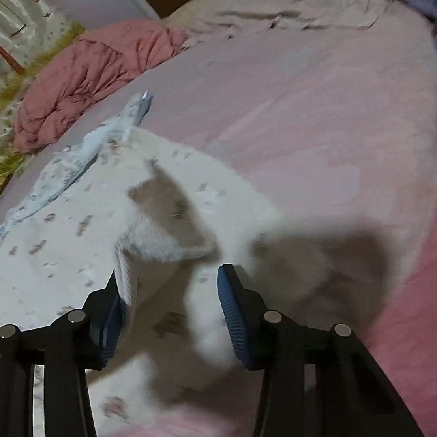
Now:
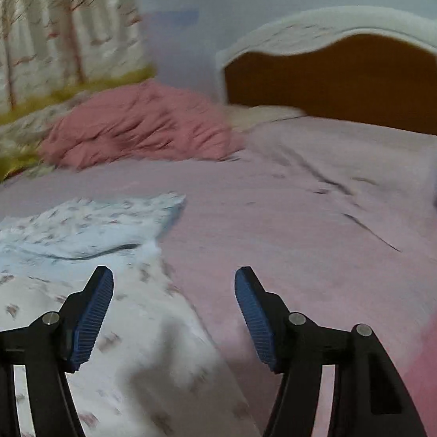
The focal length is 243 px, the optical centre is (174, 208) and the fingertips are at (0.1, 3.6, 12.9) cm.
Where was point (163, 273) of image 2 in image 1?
[148, 135]
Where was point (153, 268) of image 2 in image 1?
[136, 138]
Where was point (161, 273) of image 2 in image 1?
[145, 136]
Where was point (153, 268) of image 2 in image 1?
[136, 138]
